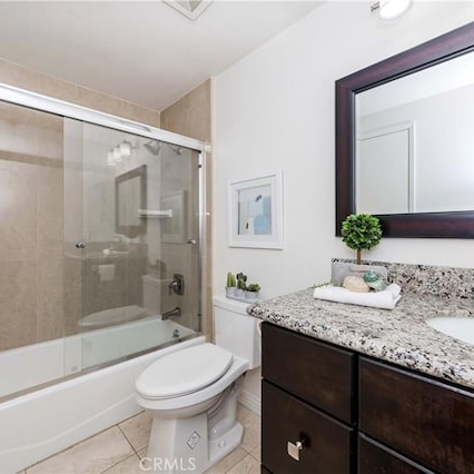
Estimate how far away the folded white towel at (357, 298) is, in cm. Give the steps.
Edge pixels: (313, 296), (401, 296)
Real span ≈ 28.4 cm
Apparent span = 401 - 313 = 88 px
Focal length ≈ 270 px
Depth = focal length × real span / apparent span = 270 × 28.4 / 88 = 87.1 cm
